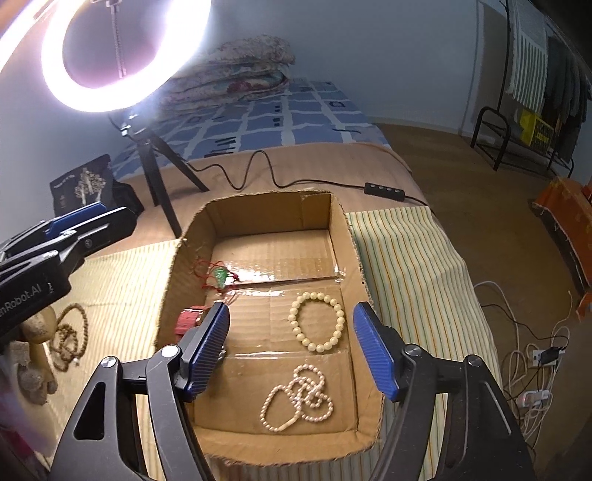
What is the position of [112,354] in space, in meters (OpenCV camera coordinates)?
(-0.230, 0.140, 0.199)

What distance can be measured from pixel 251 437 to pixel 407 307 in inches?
8.08

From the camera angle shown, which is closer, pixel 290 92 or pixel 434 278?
pixel 434 278

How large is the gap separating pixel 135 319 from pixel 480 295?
2.810 feet

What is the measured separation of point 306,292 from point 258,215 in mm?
114

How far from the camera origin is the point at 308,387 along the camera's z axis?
170mm

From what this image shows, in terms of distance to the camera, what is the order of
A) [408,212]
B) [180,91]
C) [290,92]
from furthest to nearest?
[290,92] → [180,91] → [408,212]

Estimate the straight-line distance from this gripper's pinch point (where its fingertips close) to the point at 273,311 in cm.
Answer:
10.9

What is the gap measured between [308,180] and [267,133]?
29.2cm

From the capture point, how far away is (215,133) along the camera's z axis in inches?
25.05

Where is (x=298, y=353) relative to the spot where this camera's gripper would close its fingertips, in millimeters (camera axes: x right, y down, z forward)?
(5, 67, 71)

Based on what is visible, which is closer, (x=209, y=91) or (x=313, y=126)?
(x=313, y=126)

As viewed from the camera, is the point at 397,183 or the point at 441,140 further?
the point at 441,140

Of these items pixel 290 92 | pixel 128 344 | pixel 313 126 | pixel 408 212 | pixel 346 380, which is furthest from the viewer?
pixel 290 92

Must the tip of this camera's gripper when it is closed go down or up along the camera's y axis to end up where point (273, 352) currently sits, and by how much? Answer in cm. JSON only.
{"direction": "down", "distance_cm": 6.6}

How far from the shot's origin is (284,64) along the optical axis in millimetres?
764

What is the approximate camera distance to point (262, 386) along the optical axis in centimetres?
18.0

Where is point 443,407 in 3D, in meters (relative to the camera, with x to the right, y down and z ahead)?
(0.153, 0.163, 0.146)

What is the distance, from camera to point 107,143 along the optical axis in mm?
645

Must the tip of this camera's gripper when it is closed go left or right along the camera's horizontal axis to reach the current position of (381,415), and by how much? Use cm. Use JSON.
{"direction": "right", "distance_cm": 5.8}

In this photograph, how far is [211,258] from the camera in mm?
279

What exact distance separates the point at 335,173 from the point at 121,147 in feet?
3.162

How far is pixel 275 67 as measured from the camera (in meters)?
0.760

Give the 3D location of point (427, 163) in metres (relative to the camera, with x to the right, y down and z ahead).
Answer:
(0.746, -0.454, 1.031)

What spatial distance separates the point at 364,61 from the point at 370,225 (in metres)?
1.438

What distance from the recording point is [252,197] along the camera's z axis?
265 mm

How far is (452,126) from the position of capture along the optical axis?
1315mm
